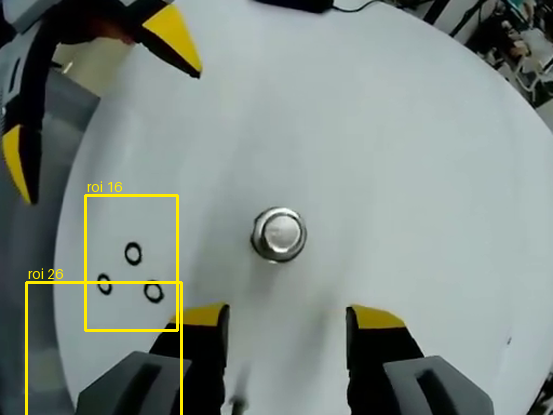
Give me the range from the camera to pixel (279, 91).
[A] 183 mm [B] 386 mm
[A]
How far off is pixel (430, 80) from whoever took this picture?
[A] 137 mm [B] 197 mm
[B]
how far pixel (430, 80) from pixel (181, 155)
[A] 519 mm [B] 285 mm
[B]
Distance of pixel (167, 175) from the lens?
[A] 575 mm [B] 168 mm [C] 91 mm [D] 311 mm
[B]
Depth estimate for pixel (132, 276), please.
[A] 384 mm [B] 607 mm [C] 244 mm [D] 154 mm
[D]
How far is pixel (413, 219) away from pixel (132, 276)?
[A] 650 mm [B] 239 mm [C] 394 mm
[B]
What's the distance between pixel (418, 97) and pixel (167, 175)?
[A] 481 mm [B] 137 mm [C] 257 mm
[C]
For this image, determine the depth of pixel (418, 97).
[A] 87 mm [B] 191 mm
[B]
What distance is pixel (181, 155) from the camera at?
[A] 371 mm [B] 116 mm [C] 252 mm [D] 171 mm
[D]
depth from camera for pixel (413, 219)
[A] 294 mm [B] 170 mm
[B]
